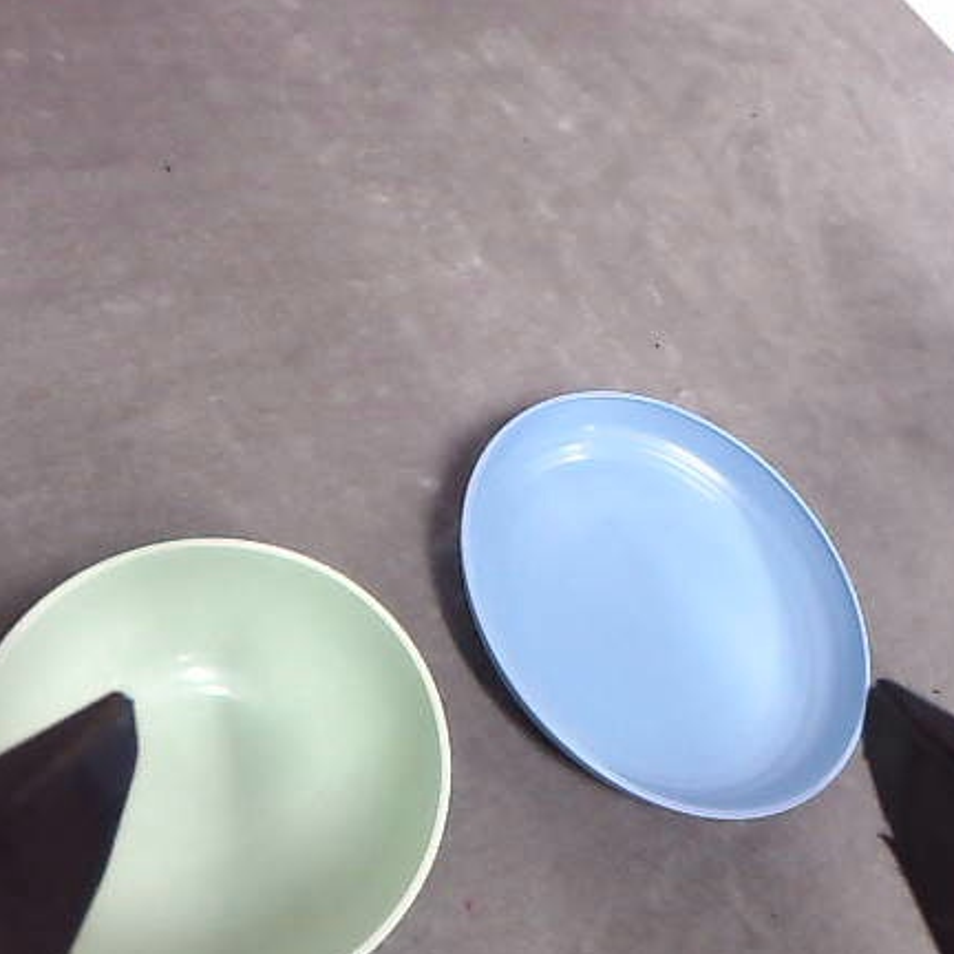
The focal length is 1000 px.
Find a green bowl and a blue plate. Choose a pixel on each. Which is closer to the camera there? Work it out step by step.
Green bowl: at (279, 835), depth ≈ 33.2 cm
Blue plate: at (668, 606), depth ≈ 44.3 cm
Depths: 33.2 < 44.3
Answer: green bowl
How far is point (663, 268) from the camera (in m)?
0.590
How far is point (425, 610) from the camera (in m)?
0.399
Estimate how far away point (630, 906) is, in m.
0.367
